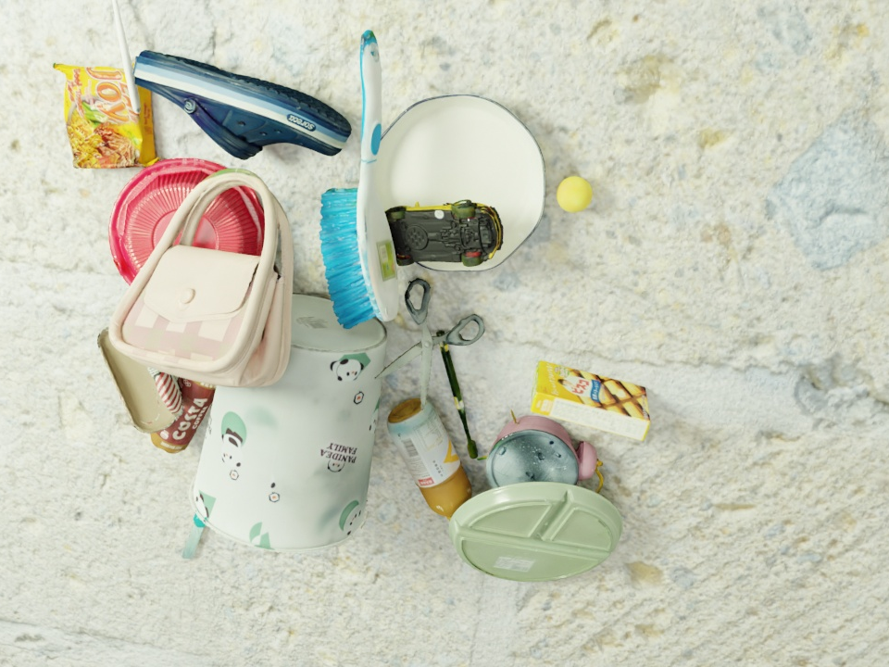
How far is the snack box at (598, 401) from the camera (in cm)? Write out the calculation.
Opposite edges: (533, 386), (649, 416)
True span across the view ≈ 14.7 cm
Span in pixels = sqrt((649 - 533)^2 + (416 - 386)^2) = 120 px
Focal length ≈ 850 px
Depth = focal length * true span / span in pixels = 850 * 14.7 / 120 = 104.1 cm
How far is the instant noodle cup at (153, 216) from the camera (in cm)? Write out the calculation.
Opposite edges: (110, 221), (263, 221)
True span across the view ≈ 18.3 cm
Span in pixels = 263 - 110 = 153 px
Depth = focal length * true span / span in pixels = 850 * 18.3 / 153 = 101.7 cm
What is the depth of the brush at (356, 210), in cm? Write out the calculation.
Opposite edges: (365, 31), (388, 319)
True span across the view ≈ 31.7 cm
Span in pixels = sqrt((388 - 365)^2 + (319 - 31)^2) = 289 px
Depth = focal length * true span / span in pixels = 850 * 31.7 / 289 = 93.2 cm
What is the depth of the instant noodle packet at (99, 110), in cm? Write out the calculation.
Opposite edges: (101, 66), (101, 169)
True span across the view ≈ 12.2 cm
Span in pixels = 169 - 66 = 103 px
Depth = focal length * true span / span in pixels = 850 * 12.2 / 103 = 100.7 cm
